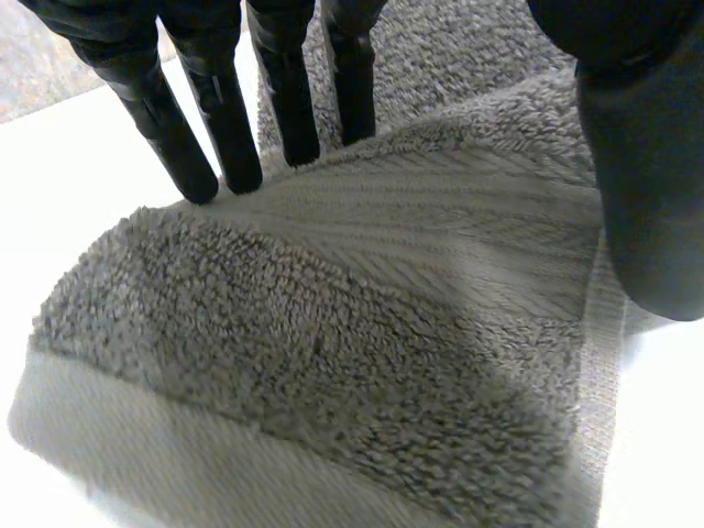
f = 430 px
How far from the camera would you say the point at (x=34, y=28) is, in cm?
about 54.8 cm
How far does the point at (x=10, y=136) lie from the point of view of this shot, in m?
about 0.470 m
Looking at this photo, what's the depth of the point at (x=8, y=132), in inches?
about 19.2 in
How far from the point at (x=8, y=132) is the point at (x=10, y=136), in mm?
about 24 mm
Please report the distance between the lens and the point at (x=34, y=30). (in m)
about 0.549 m
